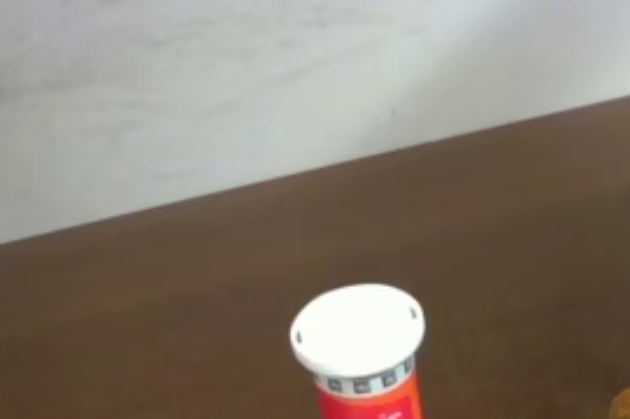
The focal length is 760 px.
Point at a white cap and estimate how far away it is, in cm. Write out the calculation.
Pixel: (359, 327)
Opposite edges: (291, 331), (424, 331)
Span in pixels = 424 - 291 = 133 px
Physical span: about 3.2 cm
Distance = focal length * physical span / span in pixels = 760 * 3.2 / 133 = 18.3 cm
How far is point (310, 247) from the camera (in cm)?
51.3
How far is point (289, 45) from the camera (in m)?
0.57
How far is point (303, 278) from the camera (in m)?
0.48
